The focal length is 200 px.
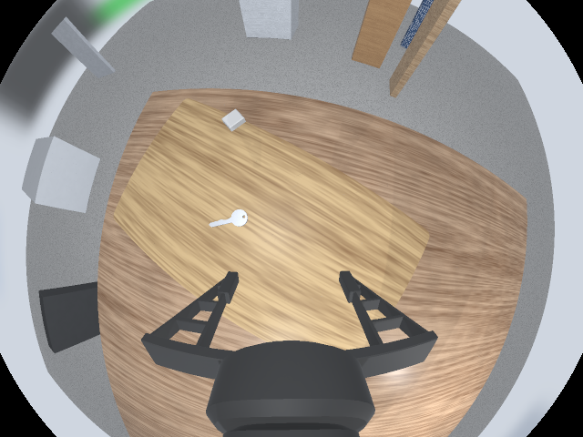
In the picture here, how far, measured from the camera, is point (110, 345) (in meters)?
0.235

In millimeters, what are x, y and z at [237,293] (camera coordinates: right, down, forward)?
(-73, 102, 251)

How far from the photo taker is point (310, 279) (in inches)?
9.96

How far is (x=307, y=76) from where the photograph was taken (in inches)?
51.91

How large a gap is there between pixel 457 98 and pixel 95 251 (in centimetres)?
390.1

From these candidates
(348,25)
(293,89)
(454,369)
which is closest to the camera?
(454,369)

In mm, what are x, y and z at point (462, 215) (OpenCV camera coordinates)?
(302, -6, 262)

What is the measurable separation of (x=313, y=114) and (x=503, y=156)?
263.9cm

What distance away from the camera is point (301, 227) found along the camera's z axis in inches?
10.25

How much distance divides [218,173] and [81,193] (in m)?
2.050

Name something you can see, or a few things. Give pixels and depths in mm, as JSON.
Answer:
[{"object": "block", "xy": [233, 120], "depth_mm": 264}, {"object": "key", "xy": [234, 219], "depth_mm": 258}]

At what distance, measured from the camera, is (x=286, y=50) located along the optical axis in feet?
4.460

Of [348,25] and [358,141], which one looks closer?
[358,141]

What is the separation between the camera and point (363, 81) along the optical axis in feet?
4.321

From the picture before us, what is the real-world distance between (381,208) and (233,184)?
0.210m

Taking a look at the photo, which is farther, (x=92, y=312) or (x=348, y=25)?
(x=348, y=25)

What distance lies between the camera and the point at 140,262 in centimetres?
25.5

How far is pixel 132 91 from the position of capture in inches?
53.03
